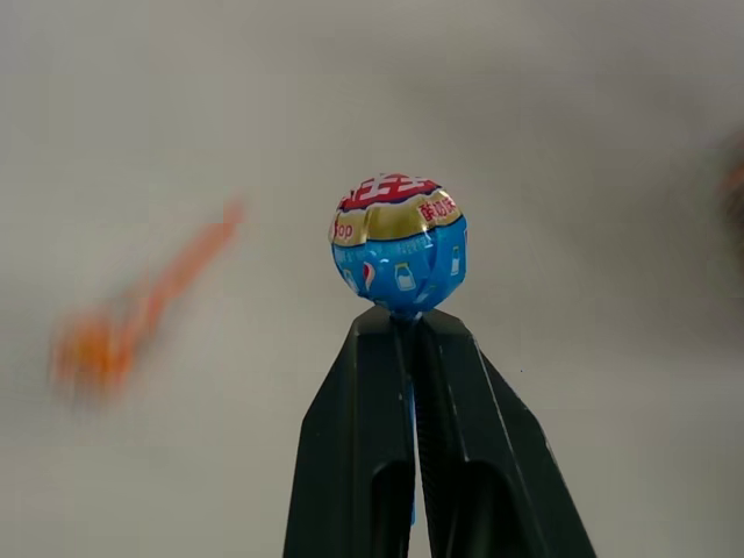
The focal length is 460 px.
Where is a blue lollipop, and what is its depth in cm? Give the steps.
Pixel: (398, 243)
Endpoints: (357, 188), (445, 297)
Span in pixels = sqrt((445 - 357)^2 + (297 - 188)^2) = 140 px
Actual span: about 2.7 cm
Depth = focal length * actual span / span in pixels = 460 * 2.7 / 140 = 8.9 cm
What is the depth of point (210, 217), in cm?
19.8
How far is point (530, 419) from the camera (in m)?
0.067
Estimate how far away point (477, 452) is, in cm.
6.0
